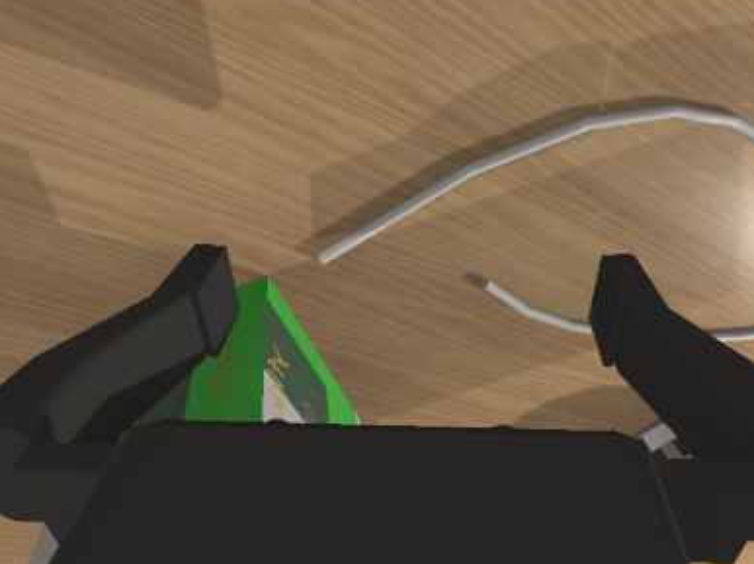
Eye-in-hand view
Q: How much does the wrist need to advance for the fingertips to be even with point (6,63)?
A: 0.009 m
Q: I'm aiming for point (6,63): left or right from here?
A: Left
